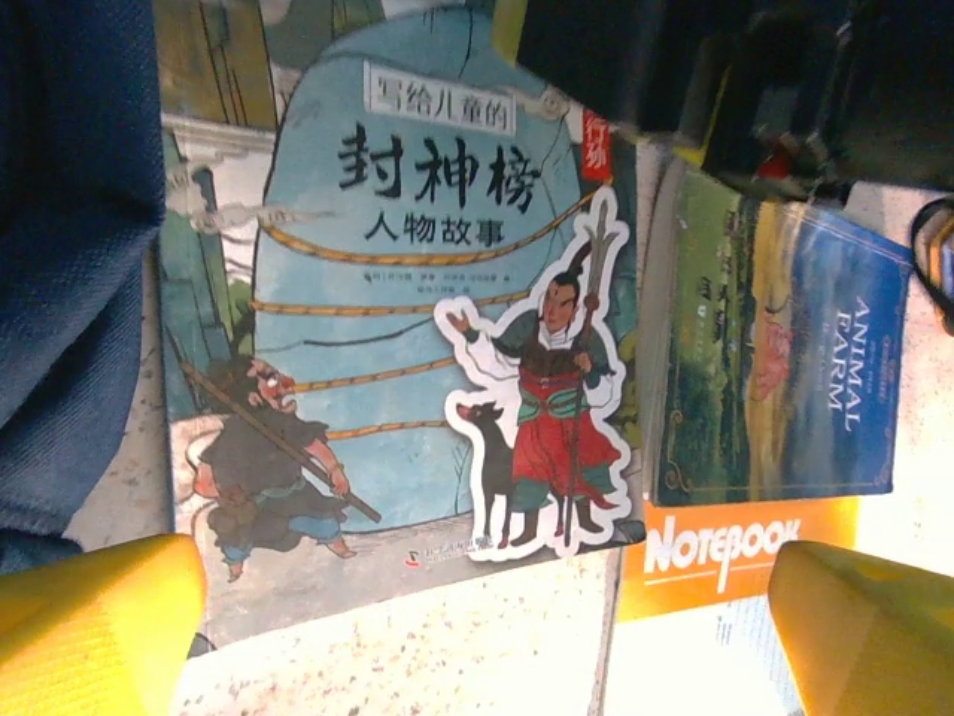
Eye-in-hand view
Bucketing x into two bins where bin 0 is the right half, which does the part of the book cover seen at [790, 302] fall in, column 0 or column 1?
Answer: column 0
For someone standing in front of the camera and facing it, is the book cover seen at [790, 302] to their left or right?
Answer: left
